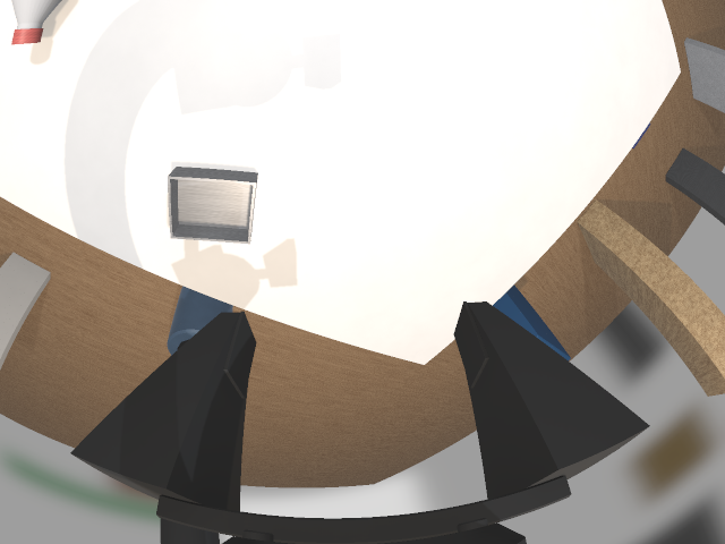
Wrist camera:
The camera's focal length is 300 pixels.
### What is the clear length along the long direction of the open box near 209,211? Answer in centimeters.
8 cm

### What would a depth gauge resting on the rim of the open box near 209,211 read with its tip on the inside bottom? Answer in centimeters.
2 cm

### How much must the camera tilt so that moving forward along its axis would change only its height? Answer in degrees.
41°

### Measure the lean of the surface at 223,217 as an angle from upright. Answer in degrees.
90°

